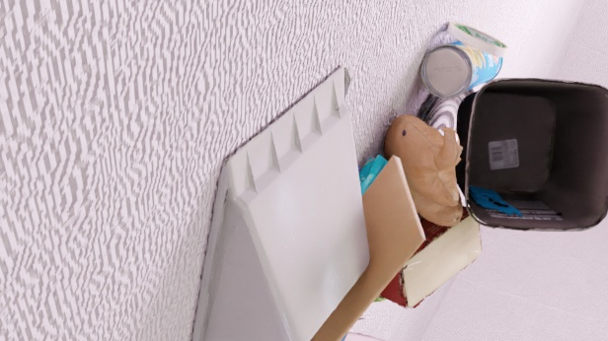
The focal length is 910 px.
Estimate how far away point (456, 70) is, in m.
1.208
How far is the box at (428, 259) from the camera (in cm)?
126.6
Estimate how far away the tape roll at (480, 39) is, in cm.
119.7
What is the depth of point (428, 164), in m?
1.096
